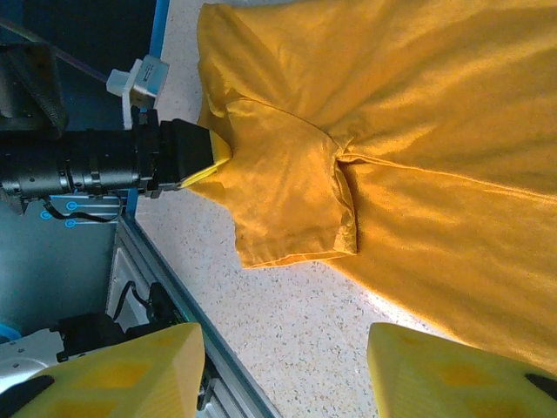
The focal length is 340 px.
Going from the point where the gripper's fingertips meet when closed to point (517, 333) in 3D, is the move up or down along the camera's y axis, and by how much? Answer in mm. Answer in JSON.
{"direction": "down", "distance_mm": 31}

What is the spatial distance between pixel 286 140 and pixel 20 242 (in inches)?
22.09

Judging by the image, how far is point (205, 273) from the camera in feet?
1.421

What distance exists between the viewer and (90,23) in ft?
1.711

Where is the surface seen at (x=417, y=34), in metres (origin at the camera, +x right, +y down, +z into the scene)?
(0.090, -0.116, 0.220)

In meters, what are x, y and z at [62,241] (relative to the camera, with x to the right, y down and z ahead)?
(-0.412, 0.055, 0.639)

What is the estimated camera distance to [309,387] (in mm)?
302

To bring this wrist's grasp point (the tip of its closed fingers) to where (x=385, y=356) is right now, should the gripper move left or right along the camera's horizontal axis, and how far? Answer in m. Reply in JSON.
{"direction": "right", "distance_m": 0.023}

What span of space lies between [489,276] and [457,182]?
5.7cm

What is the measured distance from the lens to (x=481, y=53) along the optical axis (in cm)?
19.4

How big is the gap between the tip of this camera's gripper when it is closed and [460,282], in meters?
0.152

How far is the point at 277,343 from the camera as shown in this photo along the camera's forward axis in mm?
333

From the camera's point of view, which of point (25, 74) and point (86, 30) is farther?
point (86, 30)

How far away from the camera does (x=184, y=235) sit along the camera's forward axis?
18.69 inches

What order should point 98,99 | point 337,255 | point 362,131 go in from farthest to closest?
point 98,99, point 337,255, point 362,131

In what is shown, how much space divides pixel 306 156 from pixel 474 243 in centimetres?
13.7

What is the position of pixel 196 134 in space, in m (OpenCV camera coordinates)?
(-0.081, -0.076, 0.330)

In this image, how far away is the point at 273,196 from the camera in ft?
1.046

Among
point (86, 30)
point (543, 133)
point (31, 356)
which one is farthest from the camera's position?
point (86, 30)

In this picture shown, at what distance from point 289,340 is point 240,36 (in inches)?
11.85

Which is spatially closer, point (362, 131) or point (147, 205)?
point (362, 131)

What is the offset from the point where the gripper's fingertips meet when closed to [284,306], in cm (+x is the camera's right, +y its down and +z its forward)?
(0.3, 5.4, 23.1)

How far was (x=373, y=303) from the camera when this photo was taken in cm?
25.1

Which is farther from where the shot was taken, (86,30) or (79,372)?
(86,30)

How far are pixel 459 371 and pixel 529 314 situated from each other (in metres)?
0.143

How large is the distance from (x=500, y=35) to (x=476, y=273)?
0.440ft

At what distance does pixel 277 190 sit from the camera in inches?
12.34
